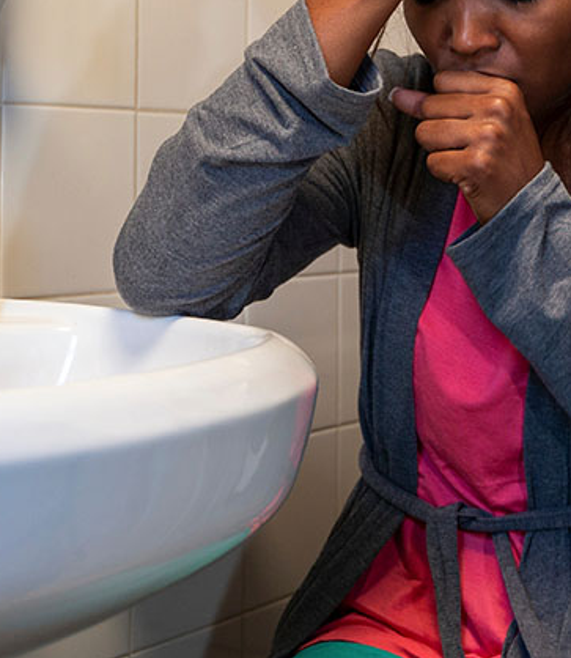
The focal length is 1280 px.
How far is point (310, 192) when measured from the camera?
44.2 inches

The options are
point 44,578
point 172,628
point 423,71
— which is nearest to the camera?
point 44,578

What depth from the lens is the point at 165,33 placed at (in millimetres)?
1324

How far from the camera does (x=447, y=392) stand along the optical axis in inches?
40.4

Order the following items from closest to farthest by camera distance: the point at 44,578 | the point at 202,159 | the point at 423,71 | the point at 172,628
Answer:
the point at 44,578
the point at 202,159
the point at 423,71
the point at 172,628

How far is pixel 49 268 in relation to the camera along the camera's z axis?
1.23 meters

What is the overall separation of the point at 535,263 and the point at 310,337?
0.69 meters

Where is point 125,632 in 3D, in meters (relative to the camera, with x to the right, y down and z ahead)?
(-0.16, 0.31, 1.34)

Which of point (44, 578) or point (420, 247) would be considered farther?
point (420, 247)

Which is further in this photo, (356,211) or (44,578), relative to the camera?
(356,211)

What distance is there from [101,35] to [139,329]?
41 centimetres

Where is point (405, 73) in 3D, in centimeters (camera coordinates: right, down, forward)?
(11, -23, 115)

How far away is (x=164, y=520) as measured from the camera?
1.92 ft

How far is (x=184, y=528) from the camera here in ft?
1.97

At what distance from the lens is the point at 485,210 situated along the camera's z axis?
89 centimetres

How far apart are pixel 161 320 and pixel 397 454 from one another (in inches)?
9.5

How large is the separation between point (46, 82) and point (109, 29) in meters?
0.10

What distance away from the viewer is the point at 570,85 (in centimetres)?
103

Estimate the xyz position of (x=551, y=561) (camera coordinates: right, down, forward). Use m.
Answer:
(0.20, 0.18, 0.97)

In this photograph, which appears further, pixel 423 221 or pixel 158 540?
pixel 423 221

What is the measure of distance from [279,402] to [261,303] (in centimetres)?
79

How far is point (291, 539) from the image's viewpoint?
1.54 meters

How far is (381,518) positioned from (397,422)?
0.08 metres
